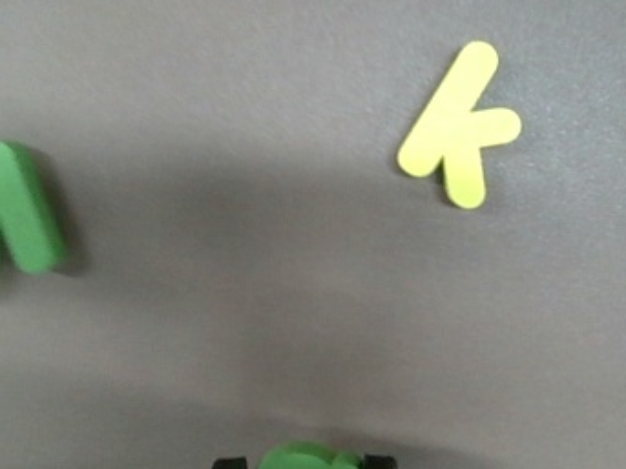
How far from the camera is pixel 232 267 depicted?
168 mm

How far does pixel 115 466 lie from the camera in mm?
175

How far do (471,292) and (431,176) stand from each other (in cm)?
2.9

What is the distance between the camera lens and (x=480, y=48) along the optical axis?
153 mm

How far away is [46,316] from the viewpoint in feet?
0.566

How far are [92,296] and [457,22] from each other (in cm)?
10.7

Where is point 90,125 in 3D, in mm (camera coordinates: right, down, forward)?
(-52, -25, 167)

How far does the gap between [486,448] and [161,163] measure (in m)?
0.103

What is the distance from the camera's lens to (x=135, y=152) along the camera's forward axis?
167 millimetres

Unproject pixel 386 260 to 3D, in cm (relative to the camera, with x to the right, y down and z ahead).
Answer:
(1.7, 0.6, 16.6)

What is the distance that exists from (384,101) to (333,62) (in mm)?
15

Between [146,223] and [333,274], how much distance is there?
0.045 m

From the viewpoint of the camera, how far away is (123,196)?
16.9 centimetres

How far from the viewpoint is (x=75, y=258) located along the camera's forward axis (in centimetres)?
17.1

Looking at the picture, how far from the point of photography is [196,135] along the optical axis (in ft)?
0.544

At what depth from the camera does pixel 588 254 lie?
16.3 cm

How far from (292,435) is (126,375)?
4.3 centimetres

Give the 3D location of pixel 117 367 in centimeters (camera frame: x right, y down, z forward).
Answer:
(-4.7, 3.2, 17.3)
